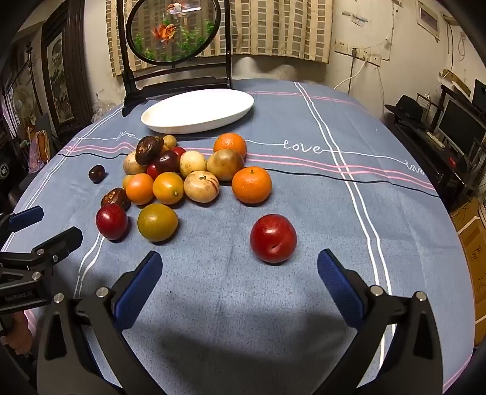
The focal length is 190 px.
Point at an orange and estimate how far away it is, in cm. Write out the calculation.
Position in the image: (252, 183)
Edge pixels: (232, 188), (271, 182)
Size in pixels = √((271 - 232)² + (188 - 182)²) = 39 px
Actual size ≈ 4.3 cm
Depth = focal length · actual size / size in pixels = 190 · 4.3 / 39 = 20.9 cm
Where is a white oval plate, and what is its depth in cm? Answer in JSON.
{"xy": [193, 111], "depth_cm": 40.8}
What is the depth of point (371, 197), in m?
0.203
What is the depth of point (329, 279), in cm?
8.7
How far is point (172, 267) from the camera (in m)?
0.156
